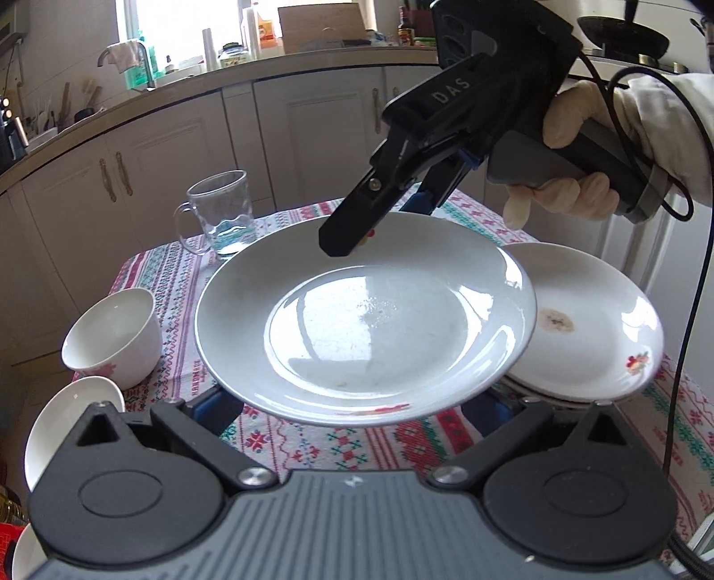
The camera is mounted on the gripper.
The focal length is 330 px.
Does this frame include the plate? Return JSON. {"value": true}
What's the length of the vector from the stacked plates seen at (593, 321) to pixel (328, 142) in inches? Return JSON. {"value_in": 34.7}
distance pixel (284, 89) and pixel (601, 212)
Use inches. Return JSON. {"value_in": 35.1}
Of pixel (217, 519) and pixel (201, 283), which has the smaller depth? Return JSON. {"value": "pixel (217, 519)"}
